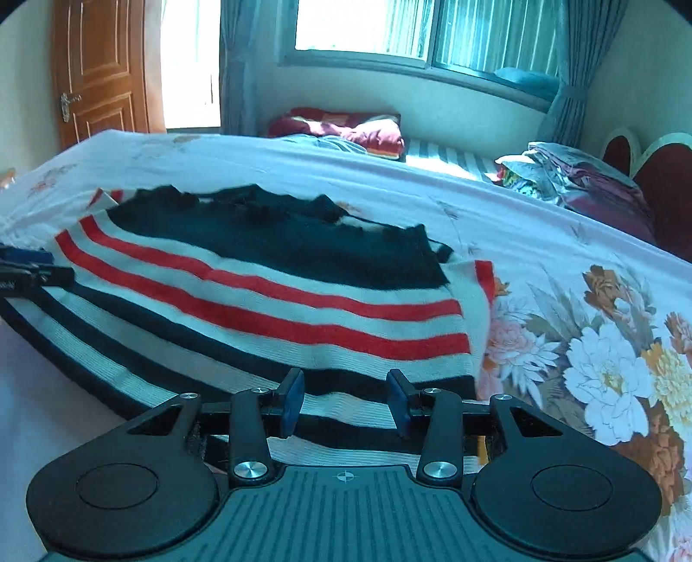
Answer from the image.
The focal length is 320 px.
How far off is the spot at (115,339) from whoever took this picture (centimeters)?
20.0

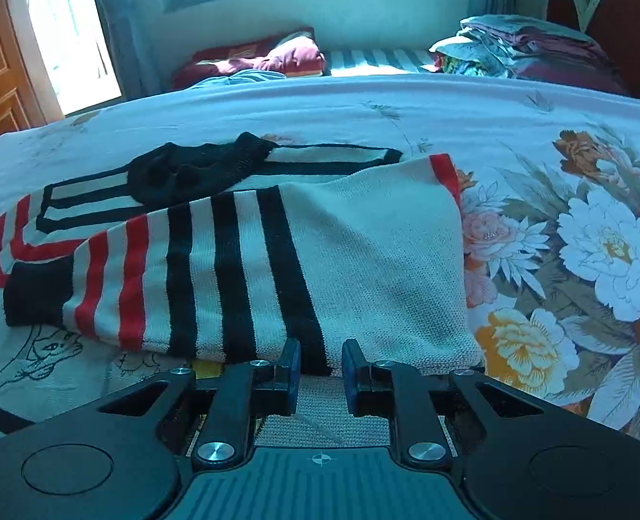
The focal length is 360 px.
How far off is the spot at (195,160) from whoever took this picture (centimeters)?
34.7

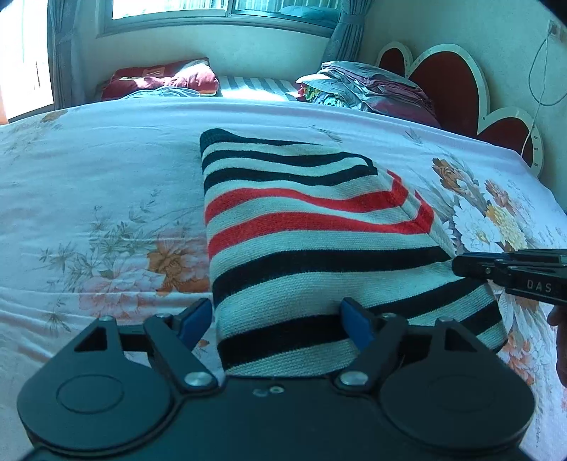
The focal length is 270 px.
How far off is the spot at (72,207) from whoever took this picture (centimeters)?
21.6

